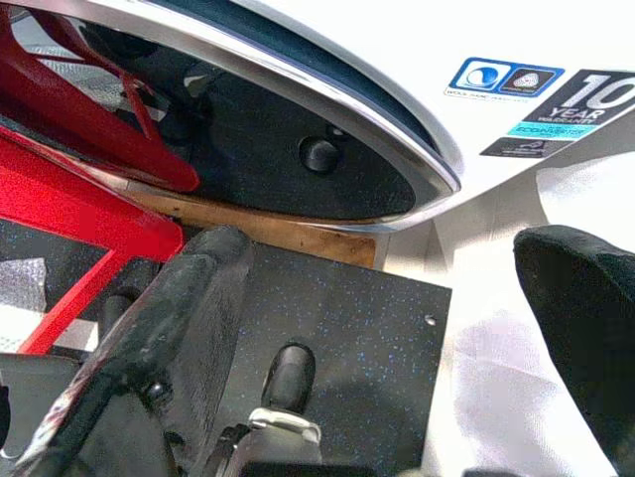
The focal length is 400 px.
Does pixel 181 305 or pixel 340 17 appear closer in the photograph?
pixel 181 305

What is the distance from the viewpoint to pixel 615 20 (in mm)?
147

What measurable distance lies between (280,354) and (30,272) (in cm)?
42.2

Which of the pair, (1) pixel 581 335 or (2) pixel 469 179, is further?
(2) pixel 469 179

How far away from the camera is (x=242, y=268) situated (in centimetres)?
8.9

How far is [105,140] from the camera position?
42.6 centimetres

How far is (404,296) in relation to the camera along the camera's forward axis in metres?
0.660

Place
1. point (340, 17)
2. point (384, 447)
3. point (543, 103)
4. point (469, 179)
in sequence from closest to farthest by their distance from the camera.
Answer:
1. point (340, 17)
2. point (543, 103)
3. point (469, 179)
4. point (384, 447)

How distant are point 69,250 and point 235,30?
610 mm

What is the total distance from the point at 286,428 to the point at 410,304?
1.313ft

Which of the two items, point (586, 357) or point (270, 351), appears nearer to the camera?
point (586, 357)

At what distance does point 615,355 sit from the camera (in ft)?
0.222

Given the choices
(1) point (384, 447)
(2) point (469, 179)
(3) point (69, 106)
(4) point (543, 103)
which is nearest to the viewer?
(4) point (543, 103)

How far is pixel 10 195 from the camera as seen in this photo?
0.345 meters

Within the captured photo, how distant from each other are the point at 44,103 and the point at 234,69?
266mm

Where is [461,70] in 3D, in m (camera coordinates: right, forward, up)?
(0.064, 0.179, 0.074)

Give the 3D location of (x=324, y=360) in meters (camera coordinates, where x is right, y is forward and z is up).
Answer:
(0.008, 0.642, -0.203)

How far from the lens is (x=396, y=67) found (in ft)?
0.591

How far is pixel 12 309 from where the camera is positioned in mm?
623

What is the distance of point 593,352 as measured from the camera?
0.073 metres

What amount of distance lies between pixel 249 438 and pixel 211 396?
23.5 centimetres

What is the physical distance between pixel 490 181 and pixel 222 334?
28.5 cm

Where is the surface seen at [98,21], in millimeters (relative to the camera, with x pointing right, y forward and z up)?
(-95, 169, 91)
